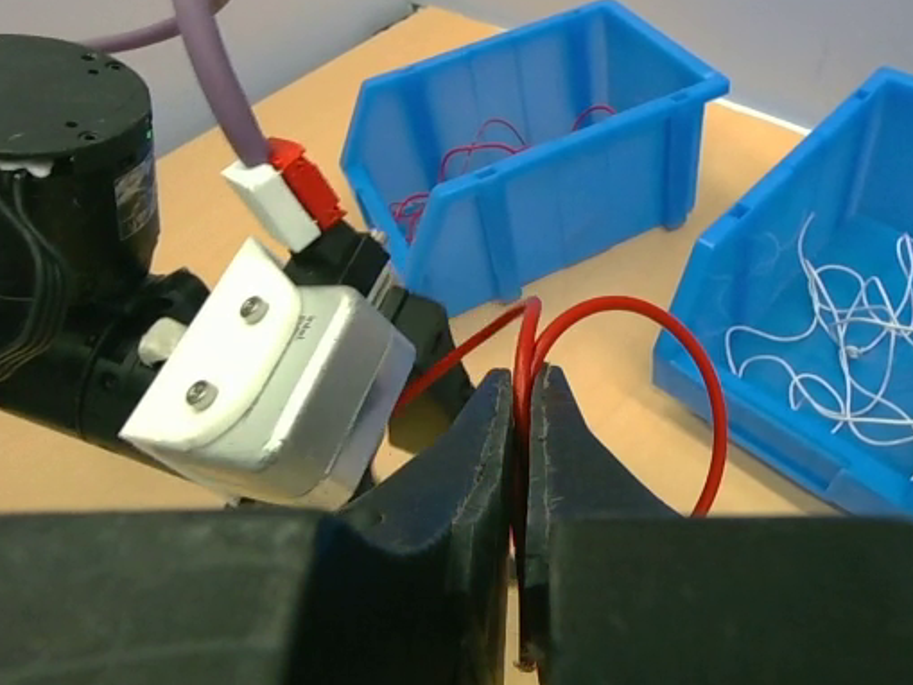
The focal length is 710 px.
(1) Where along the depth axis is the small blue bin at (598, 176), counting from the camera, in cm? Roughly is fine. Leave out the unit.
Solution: 45
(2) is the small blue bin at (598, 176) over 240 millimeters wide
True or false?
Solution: false
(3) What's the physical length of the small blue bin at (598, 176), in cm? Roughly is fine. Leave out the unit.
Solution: 25
